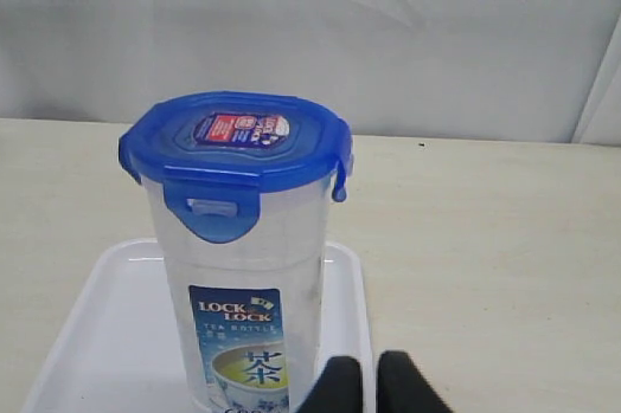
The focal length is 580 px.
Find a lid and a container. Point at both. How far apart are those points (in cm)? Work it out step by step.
Lid: pixel (261, 142), depth ≈ 21.2 cm
Container: pixel (241, 170), depth ≈ 19.2 cm
Offset across the image ≈ 1.4 cm
Depth offset = 21.2 − 19.2 = 2.0 cm
Total distance = √(offset across the image² + depth offset²) = √(1.4² + 2.0²) = 2.4 cm
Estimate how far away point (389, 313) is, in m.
0.42
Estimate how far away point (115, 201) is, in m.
0.53
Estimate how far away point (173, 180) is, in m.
0.19
